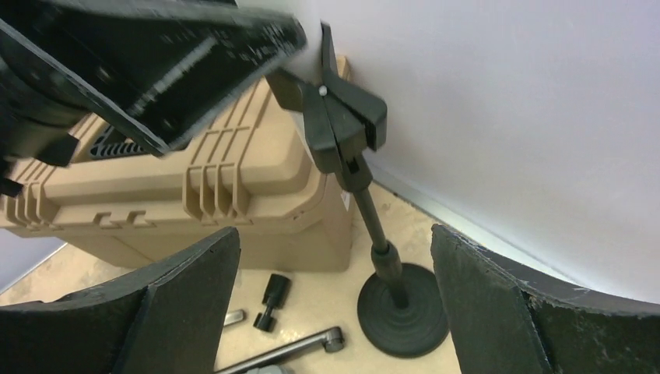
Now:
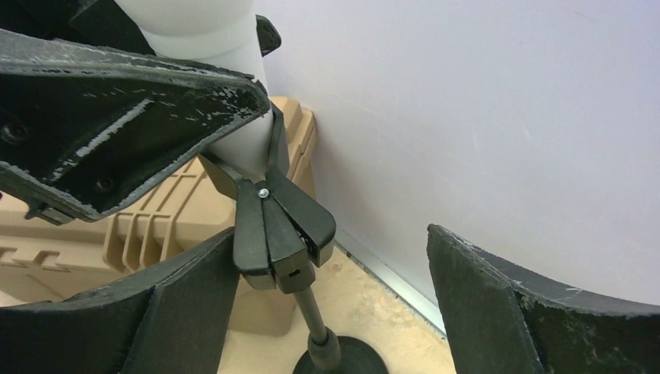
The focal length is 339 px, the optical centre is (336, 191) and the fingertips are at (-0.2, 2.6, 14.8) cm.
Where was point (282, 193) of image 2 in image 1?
[338, 89]
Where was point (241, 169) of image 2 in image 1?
[303, 78]
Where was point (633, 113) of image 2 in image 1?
out of view
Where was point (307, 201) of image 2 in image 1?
[360, 92]
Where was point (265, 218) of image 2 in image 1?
[328, 110]
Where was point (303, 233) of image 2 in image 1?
[360, 117]
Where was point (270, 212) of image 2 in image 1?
[331, 105]
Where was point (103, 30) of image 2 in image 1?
out of view
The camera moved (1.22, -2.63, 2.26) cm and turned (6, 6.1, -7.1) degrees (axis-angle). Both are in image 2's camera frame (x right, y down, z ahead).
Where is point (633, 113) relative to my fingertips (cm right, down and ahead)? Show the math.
In image 1: out of view, so can't triangulate
Estimated depth ≈ 15.7 cm
Right of the camera ≈ 14.0 cm
Down from the camera ≈ -3.7 cm
Offset = (right, down, depth) - fingertips = (14.0, -3.7, 15.7) - (-0.2, 2.6, 14.8) = (14.2, -6.3, 0.9) cm
Would closing now pinch that exact spot? no
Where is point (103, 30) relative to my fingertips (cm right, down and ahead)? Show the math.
In image 1: out of view, so can't triangulate
Estimated depth ≈ 12.9 cm
Right of the camera ≈ -9.0 cm
Down from the camera ≈ -6.2 cm
Offset = (right, down, depth) - fingertips = (-9.0, -6.2, 12.9) - (-0.2, 2.6, 14.8) = (-8.8, -8.8, -1.9) cm
Would closing now pinch that exact spot? no
